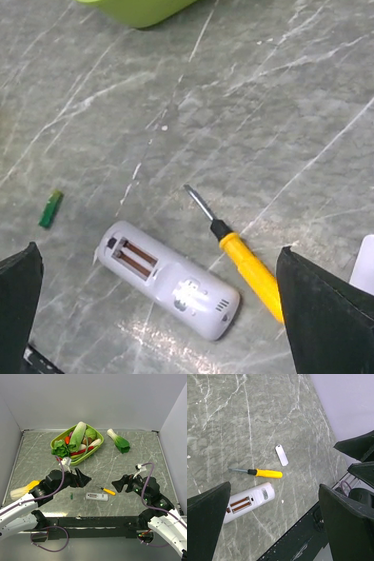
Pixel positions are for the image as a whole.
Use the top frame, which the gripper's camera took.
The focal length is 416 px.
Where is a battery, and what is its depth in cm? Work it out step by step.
Position in the image: (49, 208)
Edges: (43, 227), (59, 191)
Span in pixels = √((59 − 43)² + (227 − 191)²) = 39 px
Actual span ≈ 4.2 cm
Depth = focal length × actual span ÷ span in pixels = 416 × 4.2 ÷ 39 = 44.8 cm
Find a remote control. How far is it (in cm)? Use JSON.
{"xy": [167, 294], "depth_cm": 33.7}
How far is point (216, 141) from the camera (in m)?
0.383
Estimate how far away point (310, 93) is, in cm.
35.3
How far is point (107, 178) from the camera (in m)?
0.434
